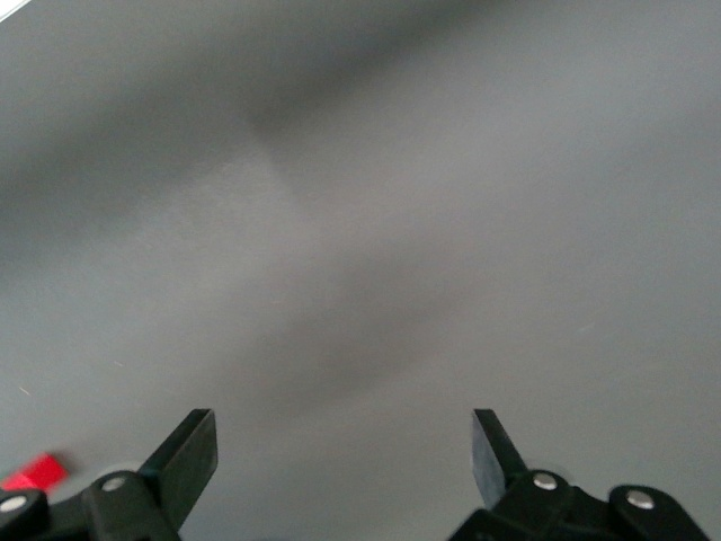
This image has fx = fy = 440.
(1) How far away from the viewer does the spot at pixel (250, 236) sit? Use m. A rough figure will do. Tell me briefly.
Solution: 0.43 metres from the camera.
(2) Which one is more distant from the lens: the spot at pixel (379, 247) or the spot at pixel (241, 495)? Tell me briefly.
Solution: That's the spot at pixel (241, 495).
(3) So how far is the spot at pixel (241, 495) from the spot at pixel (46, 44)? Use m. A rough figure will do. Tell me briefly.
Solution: The distance is about 0.52 metres.
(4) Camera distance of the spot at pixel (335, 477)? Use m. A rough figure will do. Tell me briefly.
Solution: Approximately 0.51 metres.
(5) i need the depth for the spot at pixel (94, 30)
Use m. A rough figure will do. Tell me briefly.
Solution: The depth is 0.39 metres.
